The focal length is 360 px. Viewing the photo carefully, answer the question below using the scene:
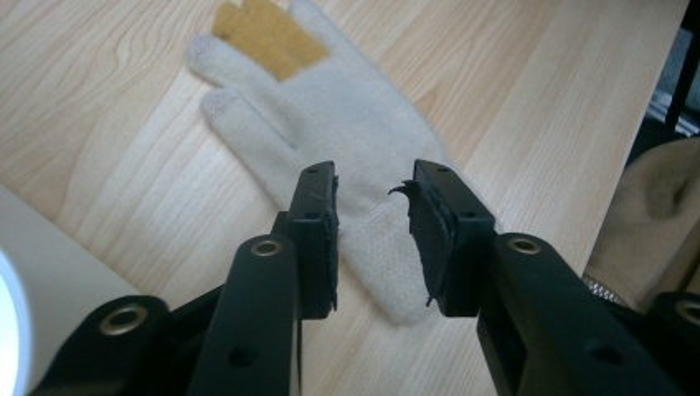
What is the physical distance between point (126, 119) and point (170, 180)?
0.143 feet

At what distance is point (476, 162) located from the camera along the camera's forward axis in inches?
7.99

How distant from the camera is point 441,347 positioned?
16.8 cm

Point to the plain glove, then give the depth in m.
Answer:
(331, 124), 0.172 m

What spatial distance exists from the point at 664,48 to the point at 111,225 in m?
0.368

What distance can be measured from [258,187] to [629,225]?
233mm

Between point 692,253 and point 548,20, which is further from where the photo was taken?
point 548,20

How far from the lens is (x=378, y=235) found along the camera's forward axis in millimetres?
160

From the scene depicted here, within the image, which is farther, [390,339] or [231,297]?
[390,339]

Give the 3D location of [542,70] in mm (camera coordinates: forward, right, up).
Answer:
(233, 127, 83)

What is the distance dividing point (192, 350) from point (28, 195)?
162 millimetres

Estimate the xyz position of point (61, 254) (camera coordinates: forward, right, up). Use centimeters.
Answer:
(15.6, -12.6, -2.5)

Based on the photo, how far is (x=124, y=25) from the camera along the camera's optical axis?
0.206m

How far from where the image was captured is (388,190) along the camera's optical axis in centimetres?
16.3

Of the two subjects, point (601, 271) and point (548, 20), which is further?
point (548, 20)

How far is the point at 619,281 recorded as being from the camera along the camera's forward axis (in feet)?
0.682

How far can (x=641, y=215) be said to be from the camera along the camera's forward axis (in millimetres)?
231

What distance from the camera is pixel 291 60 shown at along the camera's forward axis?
0.638 feet
